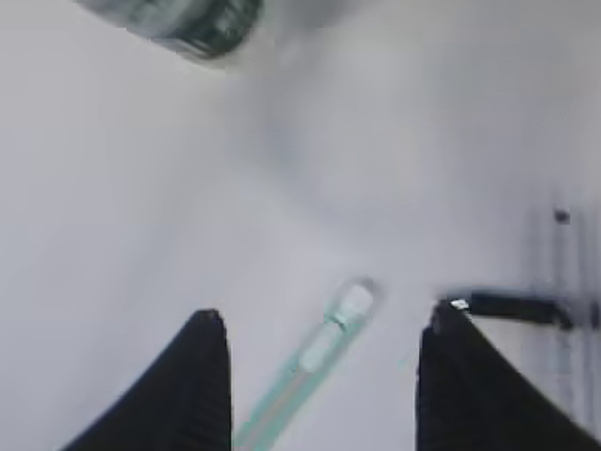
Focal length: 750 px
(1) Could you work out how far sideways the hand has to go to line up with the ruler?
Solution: Right by 12.0 centimeters
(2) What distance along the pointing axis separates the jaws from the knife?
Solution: ~20.4 centimeters
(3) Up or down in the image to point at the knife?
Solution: Down
